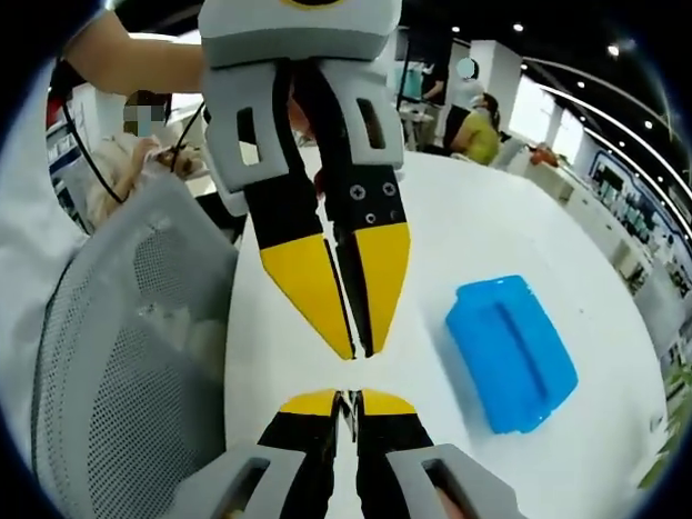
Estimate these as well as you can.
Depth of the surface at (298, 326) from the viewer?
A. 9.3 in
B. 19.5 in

A

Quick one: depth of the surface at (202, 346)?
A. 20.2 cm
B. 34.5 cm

A

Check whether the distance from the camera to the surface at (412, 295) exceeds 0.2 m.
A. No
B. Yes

B

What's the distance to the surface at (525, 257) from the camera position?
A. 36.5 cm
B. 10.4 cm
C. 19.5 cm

A

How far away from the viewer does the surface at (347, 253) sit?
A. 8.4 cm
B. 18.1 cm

A

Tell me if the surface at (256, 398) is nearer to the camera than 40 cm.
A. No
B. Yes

B

